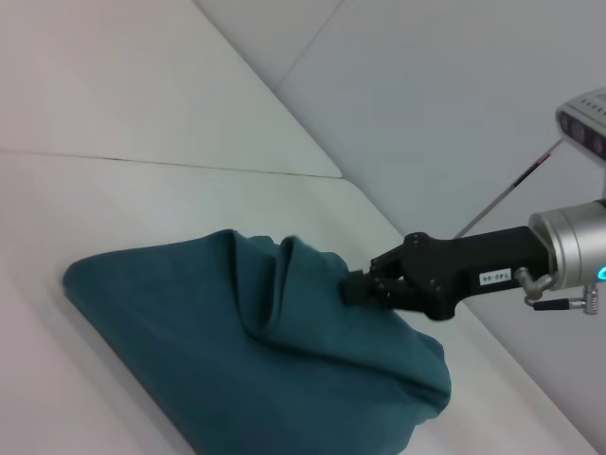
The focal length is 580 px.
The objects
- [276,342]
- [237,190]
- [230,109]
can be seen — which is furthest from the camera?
[230,109]

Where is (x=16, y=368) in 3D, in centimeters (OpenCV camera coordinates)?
(-13.7, 6.8, 28.6)

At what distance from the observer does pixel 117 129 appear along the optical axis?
0.527 m

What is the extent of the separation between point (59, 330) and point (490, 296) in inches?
24.65

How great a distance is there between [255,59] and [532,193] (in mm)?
500

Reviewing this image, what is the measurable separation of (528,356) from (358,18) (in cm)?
54.2

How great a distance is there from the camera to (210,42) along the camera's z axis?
0.926m

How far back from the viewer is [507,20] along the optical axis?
0.762 meters

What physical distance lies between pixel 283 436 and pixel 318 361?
8.1 cm

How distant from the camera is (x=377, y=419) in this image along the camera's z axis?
430 mm

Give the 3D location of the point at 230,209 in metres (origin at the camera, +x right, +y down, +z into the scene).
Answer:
(-0.064, -0.021, 0.558)

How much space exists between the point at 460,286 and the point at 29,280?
297mm

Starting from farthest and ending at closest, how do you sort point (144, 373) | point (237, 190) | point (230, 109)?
1. point (230, 109)
2. point (237, 190)
3. point (144, 373)

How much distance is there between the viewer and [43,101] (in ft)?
1.567

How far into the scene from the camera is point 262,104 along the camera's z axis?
2.876ft

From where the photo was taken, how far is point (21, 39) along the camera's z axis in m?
0.529

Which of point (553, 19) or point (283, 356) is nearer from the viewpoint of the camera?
point (283, 356)

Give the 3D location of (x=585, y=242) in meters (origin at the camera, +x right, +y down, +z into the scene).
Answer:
(0.211, 0.009, 0.426)

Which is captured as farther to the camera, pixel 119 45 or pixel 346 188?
pixel 346 188

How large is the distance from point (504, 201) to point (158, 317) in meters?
0.556

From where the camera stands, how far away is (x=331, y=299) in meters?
0.472

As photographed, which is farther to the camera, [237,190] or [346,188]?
[346,188]

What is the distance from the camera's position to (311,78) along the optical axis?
924 mm
